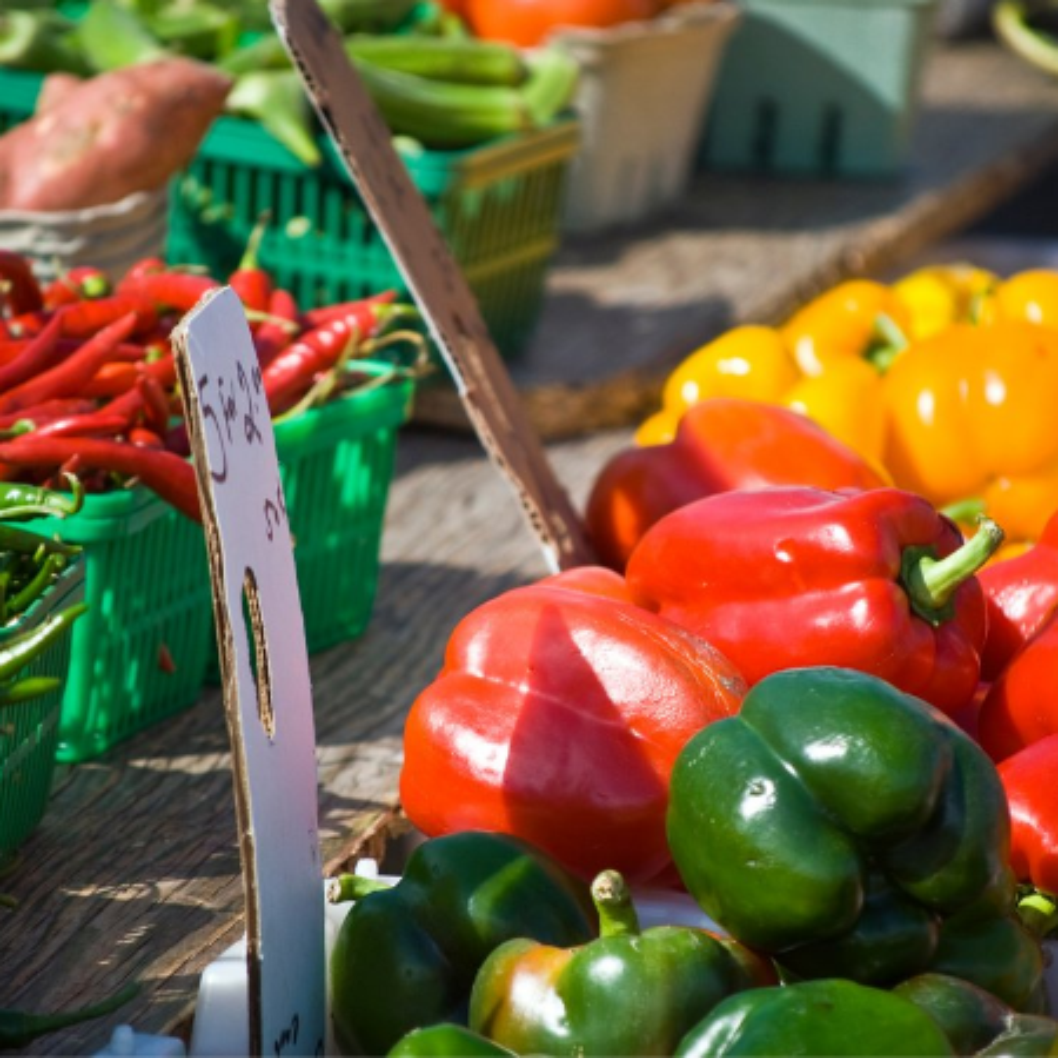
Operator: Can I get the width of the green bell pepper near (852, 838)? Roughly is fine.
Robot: ~8cm
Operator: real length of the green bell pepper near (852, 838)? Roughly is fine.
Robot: ~11cm
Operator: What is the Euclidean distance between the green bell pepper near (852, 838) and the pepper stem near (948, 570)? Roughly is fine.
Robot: ~14cm
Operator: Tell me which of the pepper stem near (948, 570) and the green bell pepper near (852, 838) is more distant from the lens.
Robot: the pepper stem
